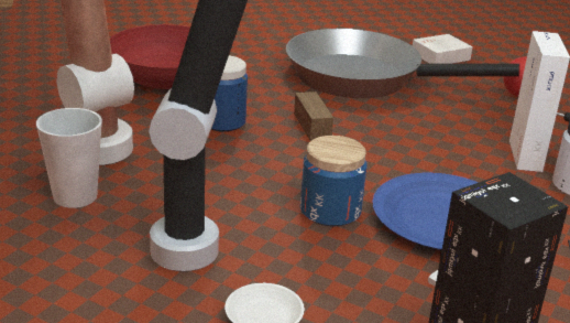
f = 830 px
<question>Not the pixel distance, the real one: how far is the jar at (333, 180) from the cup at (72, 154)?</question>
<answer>about 320 millimeters</answer>
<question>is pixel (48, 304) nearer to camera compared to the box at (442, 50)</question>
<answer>yes</answer>
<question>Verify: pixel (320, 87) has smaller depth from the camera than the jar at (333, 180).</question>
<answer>no</answer>
